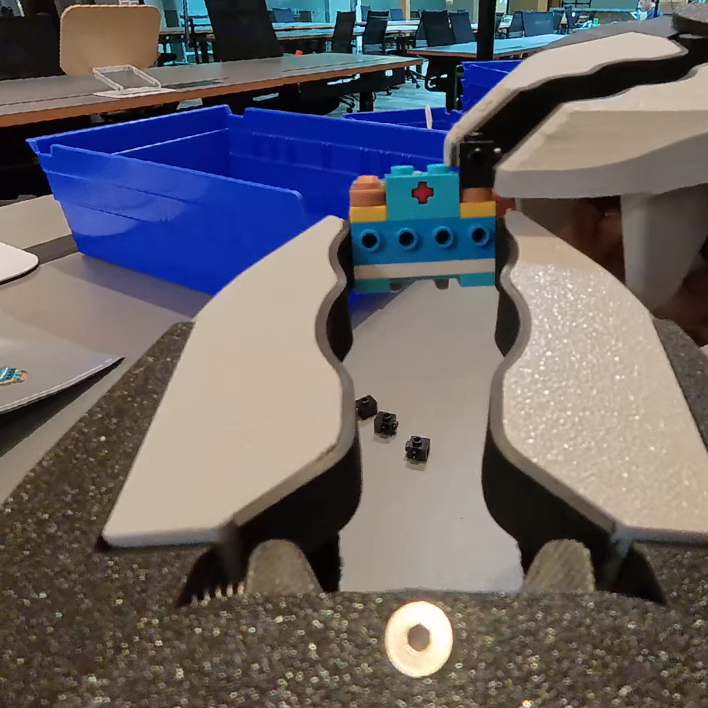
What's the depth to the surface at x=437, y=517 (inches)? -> roughly 10.1 inches
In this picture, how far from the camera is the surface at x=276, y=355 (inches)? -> roughly 3.5 inches
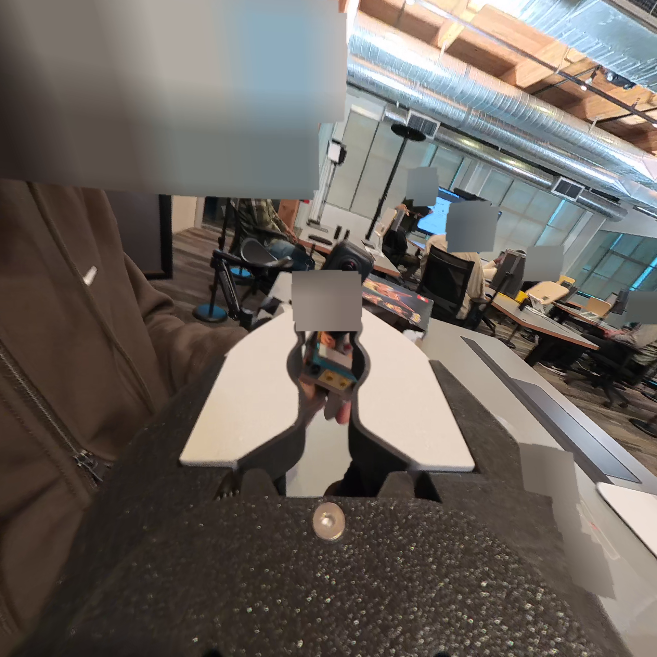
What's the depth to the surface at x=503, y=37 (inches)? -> roughly 132.1 inches
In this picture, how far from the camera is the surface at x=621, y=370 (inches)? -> roughly 116.3 inches
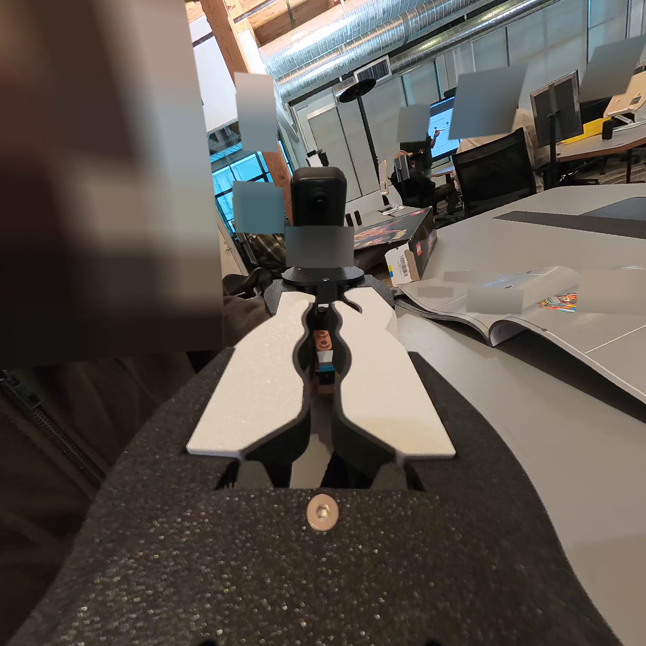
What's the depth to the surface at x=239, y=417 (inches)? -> roughly 2.8 inches
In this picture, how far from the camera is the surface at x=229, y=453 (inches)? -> roughly 2.5 inches
